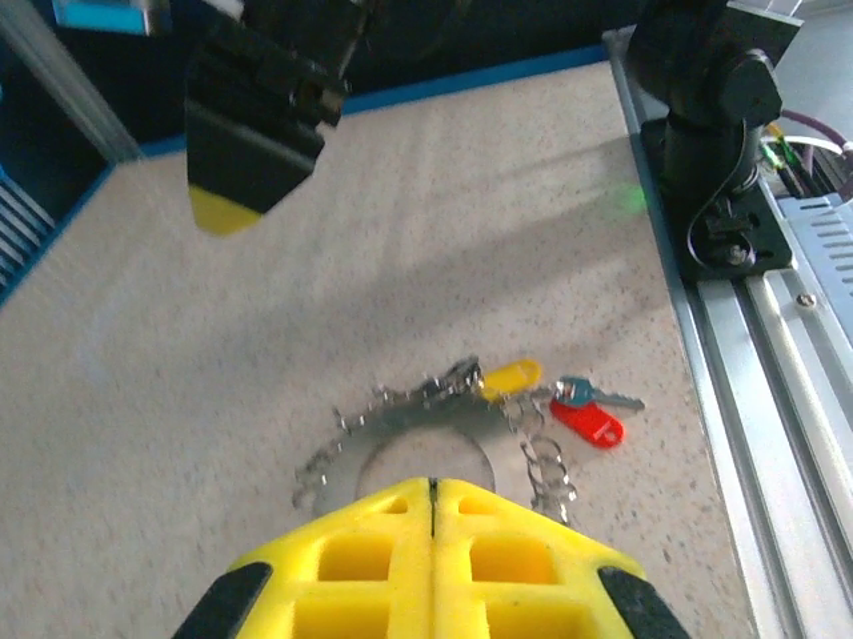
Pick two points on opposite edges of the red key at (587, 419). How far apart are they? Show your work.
Real size: about 2.0 cm
Opposite edges: (578, 433), (596, 406)
Size in pixels = sqrt((596 - 578)^2 + (433 - 406)^2) = 32 px
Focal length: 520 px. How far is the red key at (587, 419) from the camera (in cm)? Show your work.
Distance = focal length * real size / size in pixels = 520 * 2.0 / 32 = 32.5 cm
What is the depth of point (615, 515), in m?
0.278
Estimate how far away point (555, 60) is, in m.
0.639
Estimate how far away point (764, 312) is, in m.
0.331
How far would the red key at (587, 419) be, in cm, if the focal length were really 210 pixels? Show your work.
Distance = focal length * real size / size in pixels = 210 * 2.0 / 32 = 13.1 cm
